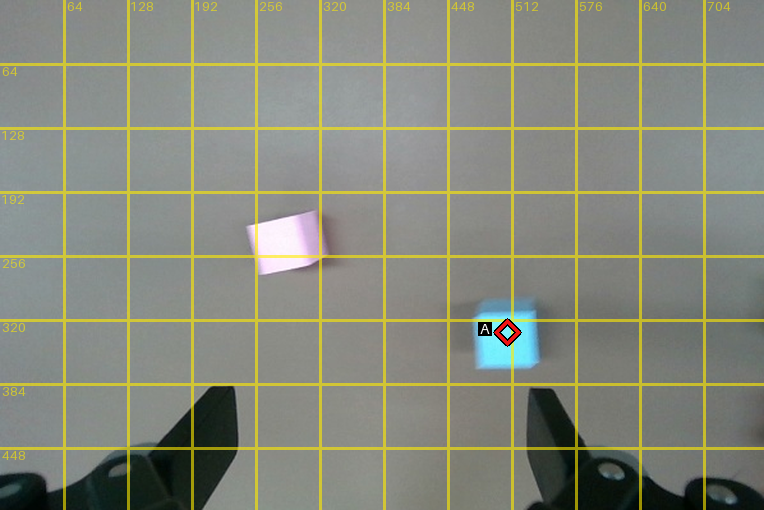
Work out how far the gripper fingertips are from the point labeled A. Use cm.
About 39.0 cm
